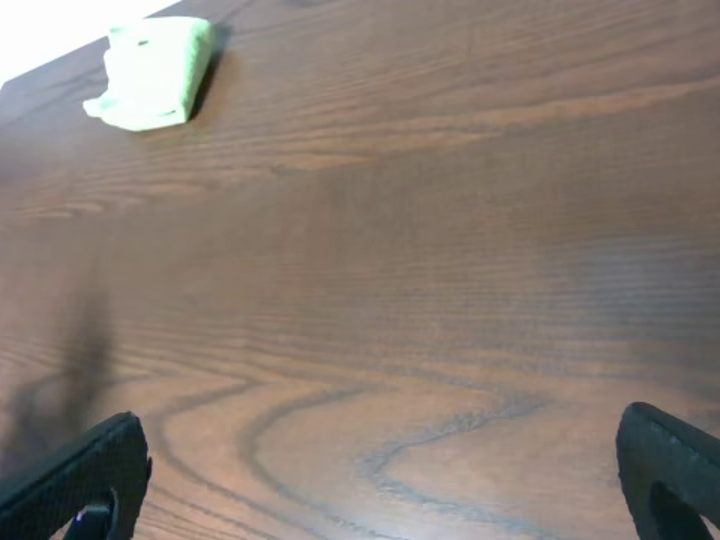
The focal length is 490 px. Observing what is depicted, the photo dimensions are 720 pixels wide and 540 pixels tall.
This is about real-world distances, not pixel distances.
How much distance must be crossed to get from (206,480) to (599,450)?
25.0 centimetres

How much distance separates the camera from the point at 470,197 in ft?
1.061

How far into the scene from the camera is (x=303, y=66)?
478mm

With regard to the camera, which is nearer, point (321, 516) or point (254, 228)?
point (321, 516)

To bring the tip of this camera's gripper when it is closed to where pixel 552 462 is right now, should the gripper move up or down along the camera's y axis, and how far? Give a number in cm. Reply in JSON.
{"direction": "down", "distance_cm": 6.1}

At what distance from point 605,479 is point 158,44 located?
585 mm

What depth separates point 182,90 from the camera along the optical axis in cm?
51.6

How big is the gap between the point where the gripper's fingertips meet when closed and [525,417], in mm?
183

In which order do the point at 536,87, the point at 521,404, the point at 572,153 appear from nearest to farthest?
1. the point at 521,404
2. the point at 572,153
3. the point at 536,87

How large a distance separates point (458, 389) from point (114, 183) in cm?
47.5

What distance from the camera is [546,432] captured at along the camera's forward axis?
244 mm

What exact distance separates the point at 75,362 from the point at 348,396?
30.2 cm

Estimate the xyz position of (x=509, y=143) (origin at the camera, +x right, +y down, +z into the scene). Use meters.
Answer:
(0.101, -0.086, 0.326)

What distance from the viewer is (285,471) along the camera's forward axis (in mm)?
307

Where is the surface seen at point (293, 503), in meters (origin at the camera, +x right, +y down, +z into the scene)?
(-0.040, 0.142, 0.296)

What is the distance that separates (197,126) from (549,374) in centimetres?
44.2

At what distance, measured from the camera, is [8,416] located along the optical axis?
0.479m

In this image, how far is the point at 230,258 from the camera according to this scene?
1.360 ft

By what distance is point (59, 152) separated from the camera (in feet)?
2.236

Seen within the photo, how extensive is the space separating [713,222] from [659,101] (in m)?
0.087

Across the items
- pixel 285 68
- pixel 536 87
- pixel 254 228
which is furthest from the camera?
pixel 285 68

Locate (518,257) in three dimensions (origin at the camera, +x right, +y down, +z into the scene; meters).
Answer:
(0.095, -0.008, 0.290)

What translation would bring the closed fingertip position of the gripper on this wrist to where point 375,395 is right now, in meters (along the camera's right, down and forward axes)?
(0.008, 0.042, 0.204)

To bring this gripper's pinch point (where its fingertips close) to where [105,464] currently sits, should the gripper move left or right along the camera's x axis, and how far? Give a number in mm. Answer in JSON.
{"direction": "left", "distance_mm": 45}

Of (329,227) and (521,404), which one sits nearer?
(521,404)

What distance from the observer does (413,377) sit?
0.957ft
